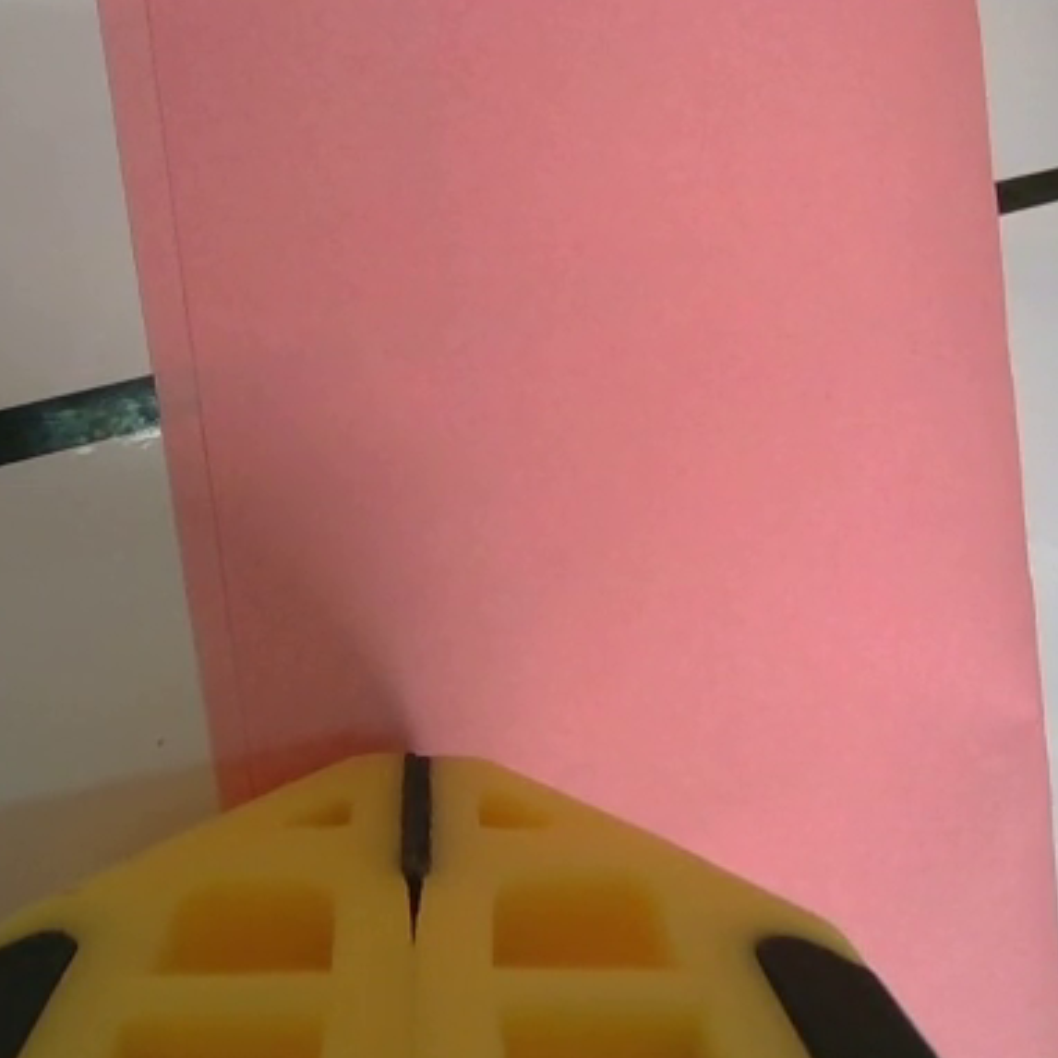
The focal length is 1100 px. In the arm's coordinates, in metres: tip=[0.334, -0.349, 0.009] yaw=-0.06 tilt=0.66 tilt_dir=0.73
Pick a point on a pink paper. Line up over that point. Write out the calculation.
Pink paper: at (560, 198)
Going straight down, the gripper lands at: (402, 804)
Gap right in the picture ≈ 0.015 m
Gap up in the picture ≈ 0.053 m
Picture right, in the arm's axes = (cos(yaw), sin(yaw)) = (cos(-0.06), sin(-0.06)) = (0.998, -0.060)
Picture up, in the arm's axes = (-sin(yaw), cos(yaw)) = (0.060, 0.998)
Move = gap right × picture right + gap up × picture up = 0.015 × (0.998, -0.060) + 0.053 × (0.060, 0.998) = (0.018, 0.052) m
Target = tip + move = (0.334, -0.349) + (0.018, 0.052) = (0.352, -0.297) m
Length of the move = √(0.018² + 0.052²) = 0.055 m
Lined up to begin with (within 0.02 m)? 0.055 ≥ 0.02, so no
